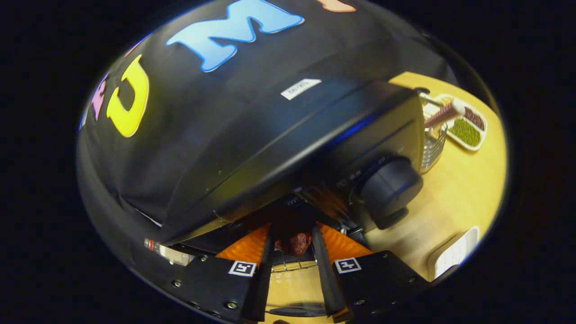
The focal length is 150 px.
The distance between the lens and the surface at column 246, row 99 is 0.32 metres.
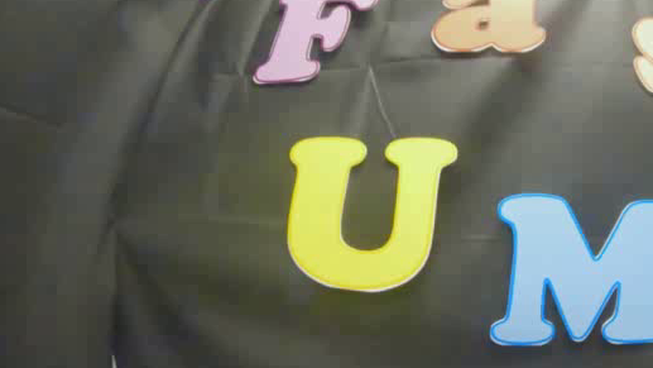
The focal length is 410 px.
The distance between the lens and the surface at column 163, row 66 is 1.13 metres.
